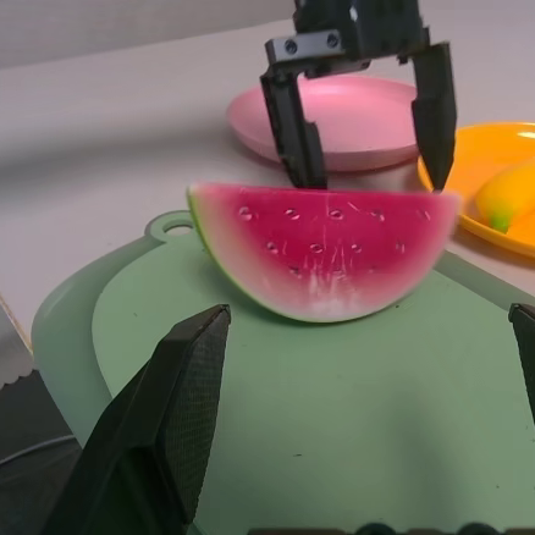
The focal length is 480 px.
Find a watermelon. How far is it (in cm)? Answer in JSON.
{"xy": [319, 255], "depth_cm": 22.9}
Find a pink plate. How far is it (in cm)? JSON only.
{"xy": [363, 116], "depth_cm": 44.0}
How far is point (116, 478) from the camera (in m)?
0.074
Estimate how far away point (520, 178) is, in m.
0.302
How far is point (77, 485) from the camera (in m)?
0.071
